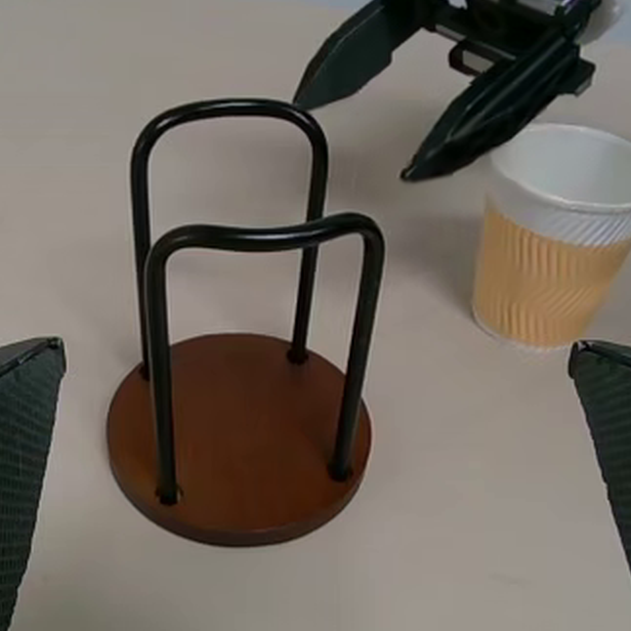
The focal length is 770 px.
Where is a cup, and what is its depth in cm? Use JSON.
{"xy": [571, 215], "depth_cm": 29.7}
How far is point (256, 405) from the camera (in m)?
0.307
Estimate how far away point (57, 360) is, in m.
0.104
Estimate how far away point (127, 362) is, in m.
0.335
